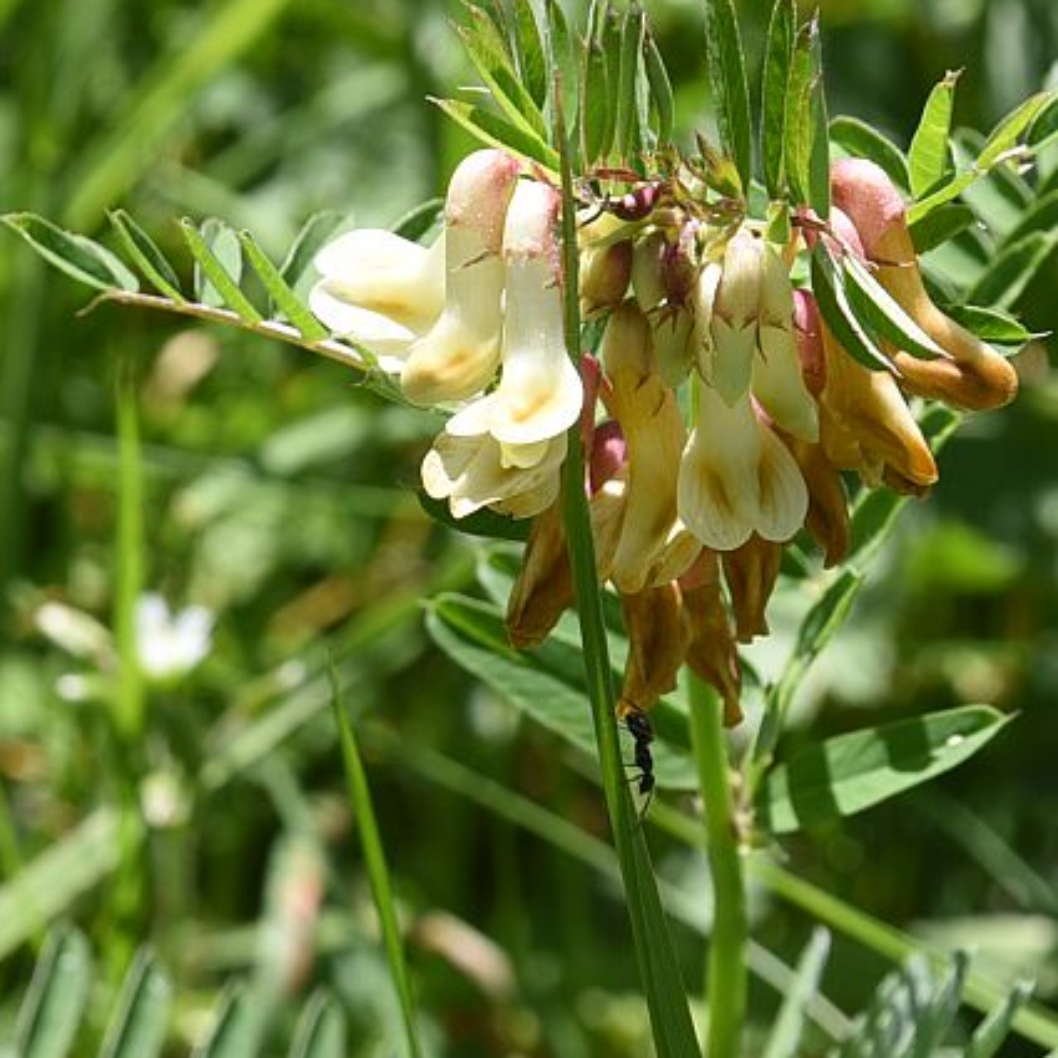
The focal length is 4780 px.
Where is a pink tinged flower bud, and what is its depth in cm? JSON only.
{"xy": [529, 332], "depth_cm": 30.0}
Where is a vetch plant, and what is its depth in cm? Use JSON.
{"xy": [678, 304], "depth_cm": 30.2}
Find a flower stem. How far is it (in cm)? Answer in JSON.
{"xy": [723, 894], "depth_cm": 34.0}
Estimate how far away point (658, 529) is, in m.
0.301
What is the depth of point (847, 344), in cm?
30.0
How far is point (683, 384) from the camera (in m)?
0.302
